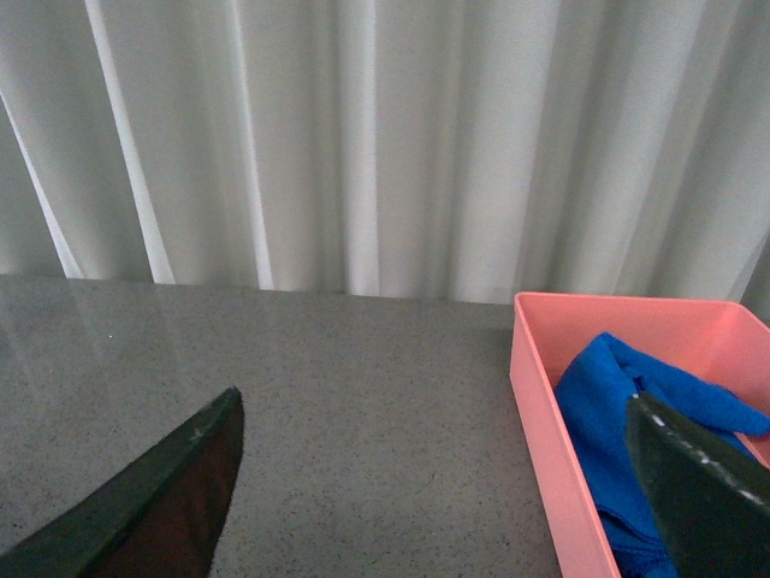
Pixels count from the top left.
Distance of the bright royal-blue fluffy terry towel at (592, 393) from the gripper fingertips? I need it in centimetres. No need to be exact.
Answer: Approx. 37 centimetres
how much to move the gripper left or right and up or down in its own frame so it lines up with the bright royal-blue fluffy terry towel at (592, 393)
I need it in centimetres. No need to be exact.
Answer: 17 centimetres to the right, then 21 centimetres down
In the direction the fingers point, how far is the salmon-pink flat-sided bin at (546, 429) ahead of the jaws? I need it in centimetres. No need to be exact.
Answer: Approx. 20 centimetres
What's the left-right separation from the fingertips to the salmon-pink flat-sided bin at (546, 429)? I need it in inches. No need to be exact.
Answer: 5 inches to the right
